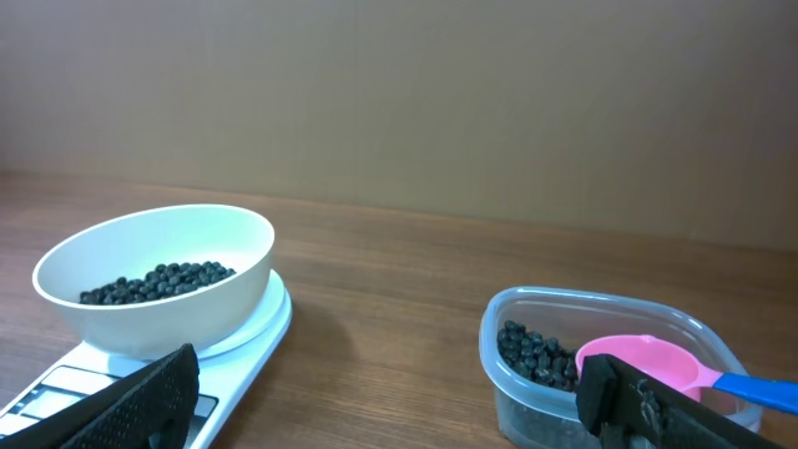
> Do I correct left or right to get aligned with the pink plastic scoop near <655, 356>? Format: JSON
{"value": "right"}
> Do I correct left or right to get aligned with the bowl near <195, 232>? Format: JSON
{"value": "left"}
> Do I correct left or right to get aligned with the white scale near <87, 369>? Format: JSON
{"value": "left"}
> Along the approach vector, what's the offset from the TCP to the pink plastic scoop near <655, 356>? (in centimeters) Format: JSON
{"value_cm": 14.6}
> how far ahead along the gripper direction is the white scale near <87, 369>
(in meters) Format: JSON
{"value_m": 0.158}
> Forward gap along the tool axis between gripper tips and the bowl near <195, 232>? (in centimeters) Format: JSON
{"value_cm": 28.2}
